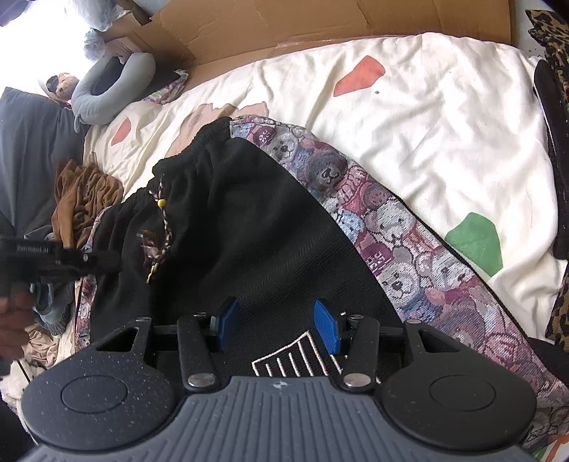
What's the depth of the grey neck pillow @ (112,91) in this frame? Use inches. Answer in a sentence.
That's 19.6 inches.
Give the depth of the point at (261,134) relative to the camera. Use inches. Tell me briefly.
Roughly 10.4 inches.
Is the distance from the camera to the point at (377,296) smaller than the distance from the camera to the point at (233,31)?
yes
Of the point at (354,252) and the point at (209,49), which sits deeper in the scene? Answer in a sentence.
The point at (209,49), it's more distant.
Depth of the point at (372,240) from the viewer? Use inches. Tell me briefly.
7.7 inches.
How far off is the grey neck pillow @ (112,91) from the point at (354,252)? Use inches. Tell me briefly.
Estimated: 27.4 inches.
Camera-to-point at (327,226) range? Use inches. Tell me briefly.
About 8.5 inches from the camera.
